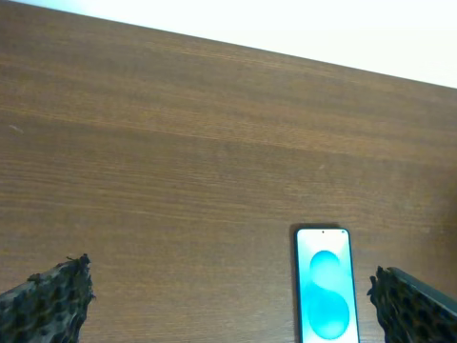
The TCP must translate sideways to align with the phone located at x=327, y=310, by 10.8 cm to the right.
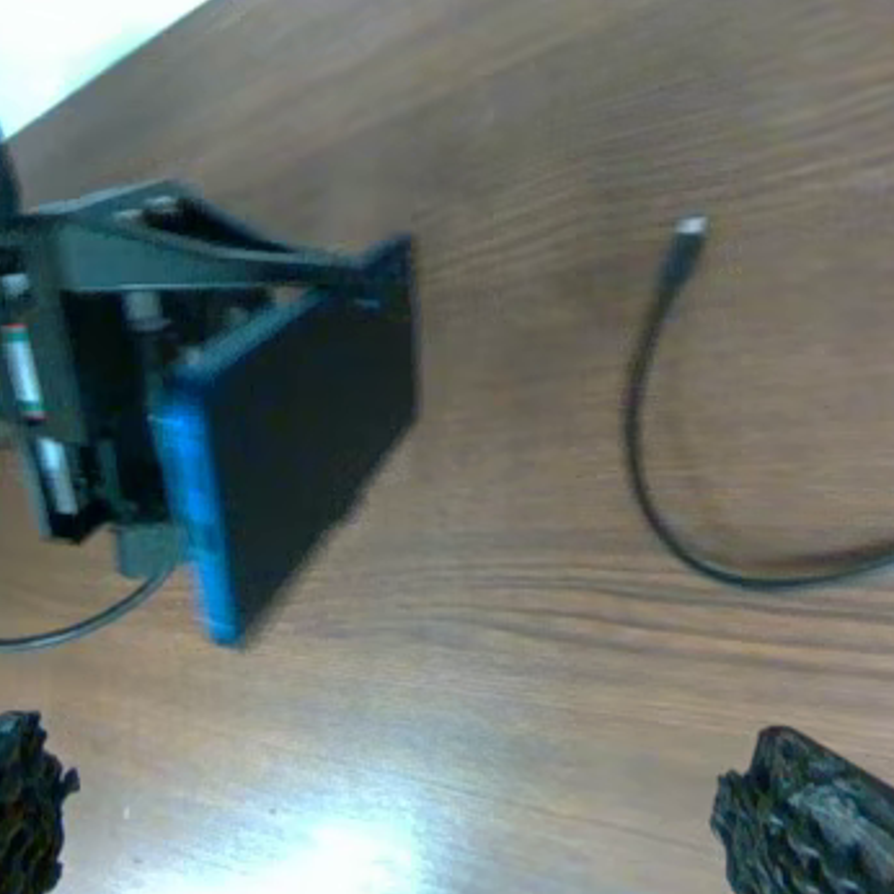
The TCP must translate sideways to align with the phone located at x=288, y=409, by 3.1 cm to the left.
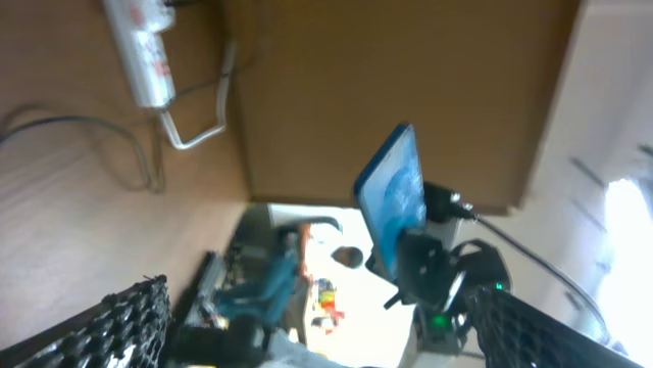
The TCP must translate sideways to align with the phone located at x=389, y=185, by 4.9 cm to the right.
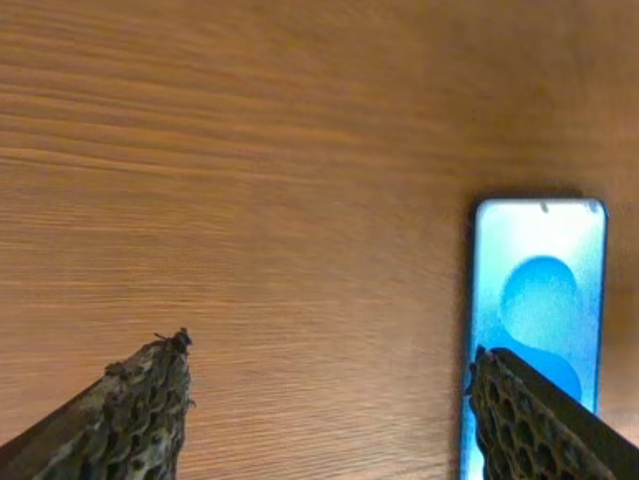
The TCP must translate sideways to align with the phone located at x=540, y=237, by 9.7 cm to the right.
